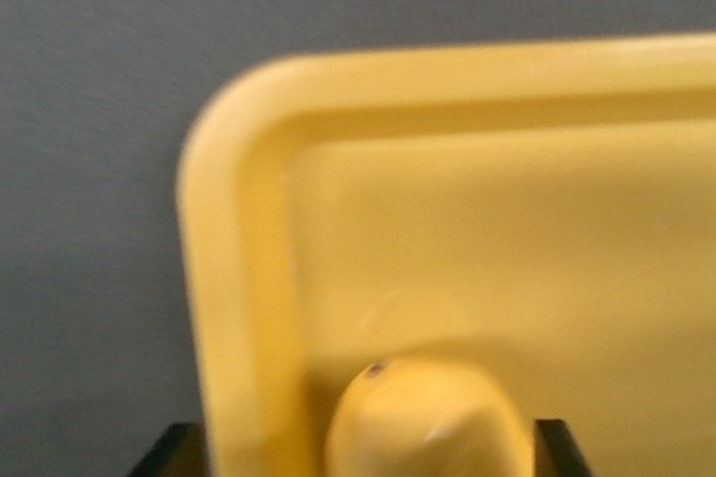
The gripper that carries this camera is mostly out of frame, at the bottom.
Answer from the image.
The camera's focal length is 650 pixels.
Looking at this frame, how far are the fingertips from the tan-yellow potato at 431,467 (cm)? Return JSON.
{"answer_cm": 2.3}
